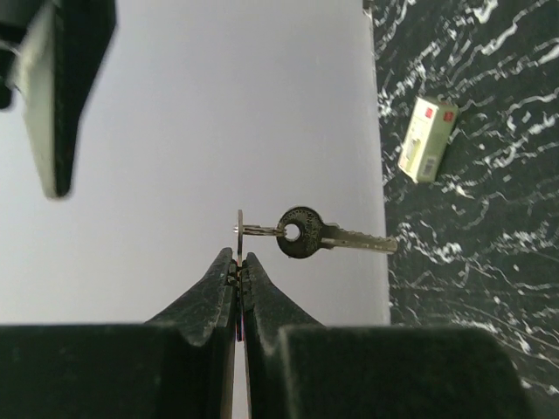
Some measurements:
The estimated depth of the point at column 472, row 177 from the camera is 51.3 cm.
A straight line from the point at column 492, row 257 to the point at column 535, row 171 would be 11.4 cm long.
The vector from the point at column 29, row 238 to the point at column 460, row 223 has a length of 69.2 cm.
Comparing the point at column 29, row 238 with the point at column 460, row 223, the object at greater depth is the point at column 29, row 238.
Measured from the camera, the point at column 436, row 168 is 58.0 cm away.
